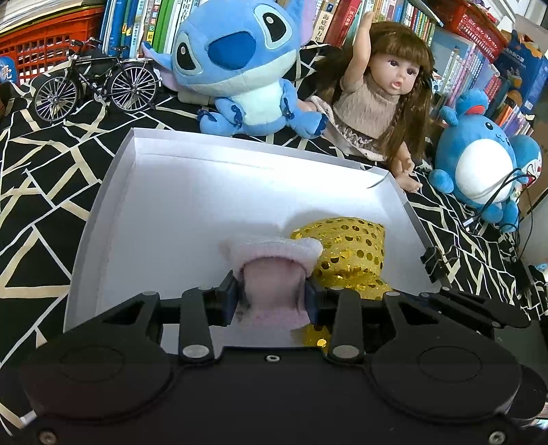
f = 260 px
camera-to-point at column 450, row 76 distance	39.5 cm
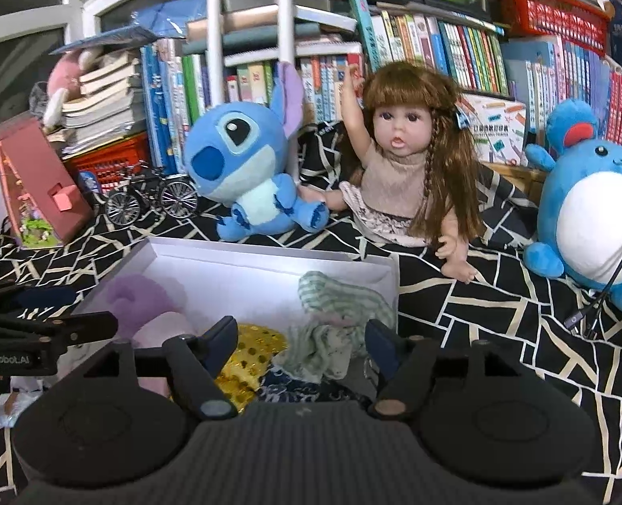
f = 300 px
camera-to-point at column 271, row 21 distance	34.9 cm
